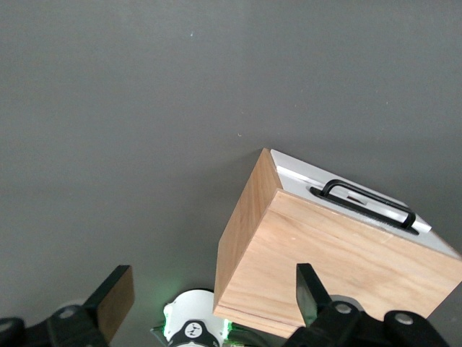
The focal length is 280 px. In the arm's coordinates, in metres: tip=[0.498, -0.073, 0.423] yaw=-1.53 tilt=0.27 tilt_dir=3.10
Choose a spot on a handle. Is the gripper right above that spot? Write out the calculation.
Handle: at (323, 194)
Going straight down, the gripper lands at: (232, 132)
Error right in the image ~ 0.145 m
Error up in the image ~ -0.069 m
Image right, in the arm's axes = (cos(yaw), sin(yaw)) = (cos(-1.53), sin(-1.53)) = (0.041, -0.999)
Image up, in the arm's axes = (-sin(yaw), cos(yaw)) = (0.999, 0.041)
Move = error right * image right + error up * image up = 0.145 * (0.041, -0.999) + (-0.069) * (0.999, 0.041) = (-0.063, -0.148) m
New position = tip + move = (0.498, -0.073) + (-0.063, -0.148) = (0.435, -0.221) m
Distance to move = sqrt((-0.063)**2 + (-0.148)**2) = 0.161 m
Lined up (within 0.02 m)? 0.161 >= 0.02, so no
